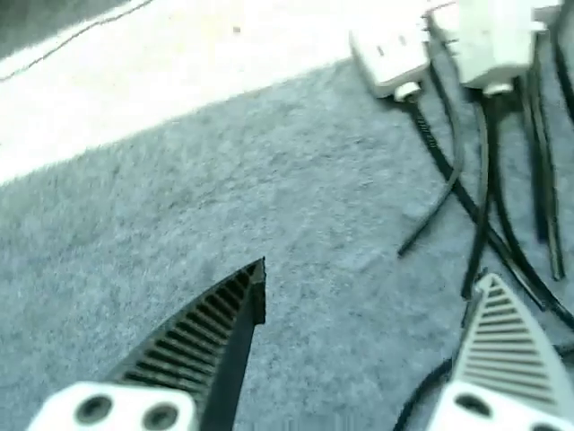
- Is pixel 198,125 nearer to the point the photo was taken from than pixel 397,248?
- no
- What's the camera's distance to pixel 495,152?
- 204 millimetres
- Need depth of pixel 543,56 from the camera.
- 212 millimetres
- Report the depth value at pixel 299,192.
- 226 millimetres
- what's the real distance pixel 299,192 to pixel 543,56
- 147 millimetres
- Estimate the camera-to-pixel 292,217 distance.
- 224 millimetres
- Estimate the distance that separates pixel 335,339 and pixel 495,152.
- 124 millimetres
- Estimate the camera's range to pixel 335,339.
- 208 millimetres
